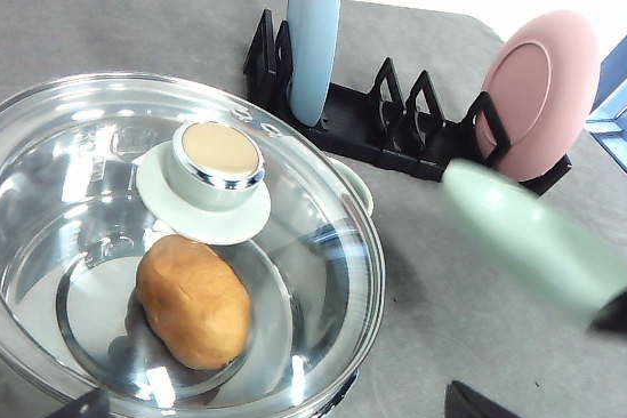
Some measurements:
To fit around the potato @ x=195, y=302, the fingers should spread 9 cm.
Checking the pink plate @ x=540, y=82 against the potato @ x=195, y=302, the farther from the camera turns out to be the pink plate.
